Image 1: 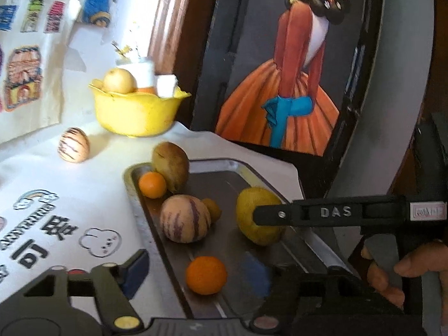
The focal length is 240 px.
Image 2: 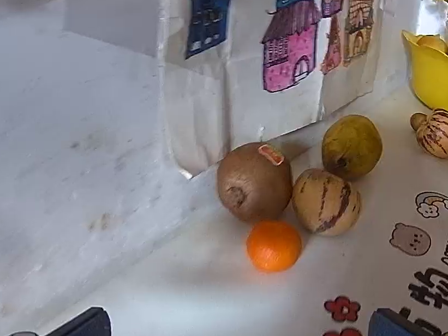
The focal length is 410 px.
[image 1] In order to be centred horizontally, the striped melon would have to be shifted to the right.
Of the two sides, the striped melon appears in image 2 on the right.
